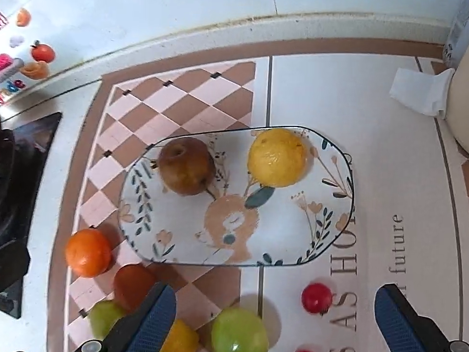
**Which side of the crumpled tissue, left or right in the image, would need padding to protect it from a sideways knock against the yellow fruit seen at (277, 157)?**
left

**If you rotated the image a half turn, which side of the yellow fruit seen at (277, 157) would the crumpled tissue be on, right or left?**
left

